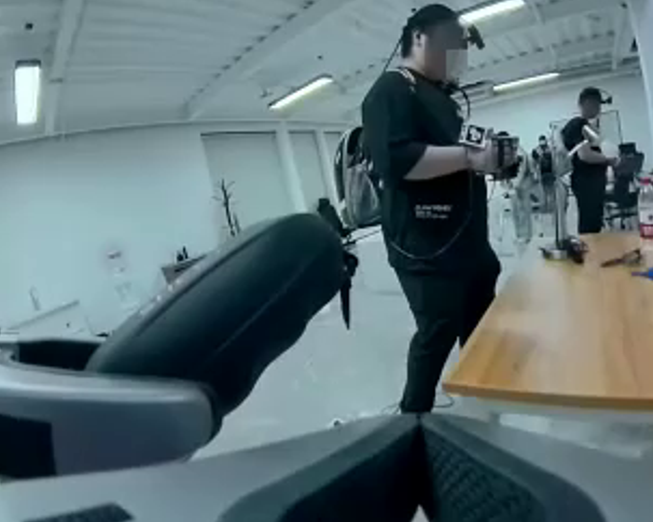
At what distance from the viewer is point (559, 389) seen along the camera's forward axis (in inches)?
14.86

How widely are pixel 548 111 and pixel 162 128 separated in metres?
6.002

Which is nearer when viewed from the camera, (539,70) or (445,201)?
(445,201)

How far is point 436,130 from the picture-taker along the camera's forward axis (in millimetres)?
865

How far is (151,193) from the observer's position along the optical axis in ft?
14.541

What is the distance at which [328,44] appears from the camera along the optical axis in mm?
3499

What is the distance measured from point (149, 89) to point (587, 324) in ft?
15.627

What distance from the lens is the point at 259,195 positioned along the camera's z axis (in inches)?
211.42

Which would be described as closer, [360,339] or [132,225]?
[360,339]

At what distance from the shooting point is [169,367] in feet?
0.418

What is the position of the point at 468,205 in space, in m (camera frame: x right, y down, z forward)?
(0.423, -0.169, 0.906)

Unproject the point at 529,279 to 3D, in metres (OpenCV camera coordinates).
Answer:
(0.567, 0.055, 0.800)

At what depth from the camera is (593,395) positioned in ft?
1.101

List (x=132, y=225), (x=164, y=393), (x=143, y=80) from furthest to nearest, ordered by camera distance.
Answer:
1. (x=132, y=225)
2. (x=143, y=80)
3. (x=164, y=393)

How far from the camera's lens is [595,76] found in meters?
3.619

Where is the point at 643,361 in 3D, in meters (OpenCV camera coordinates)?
(0.476, 0.164, 0.339)

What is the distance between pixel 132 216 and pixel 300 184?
2491 mm

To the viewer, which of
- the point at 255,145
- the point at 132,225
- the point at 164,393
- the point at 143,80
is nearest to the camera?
the point at 164,393

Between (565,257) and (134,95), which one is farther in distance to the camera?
(134,95)

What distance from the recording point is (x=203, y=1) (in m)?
2.351

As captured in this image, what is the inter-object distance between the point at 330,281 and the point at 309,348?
2.564 meters

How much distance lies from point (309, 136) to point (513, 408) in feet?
17.931

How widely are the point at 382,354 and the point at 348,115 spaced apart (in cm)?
422.6
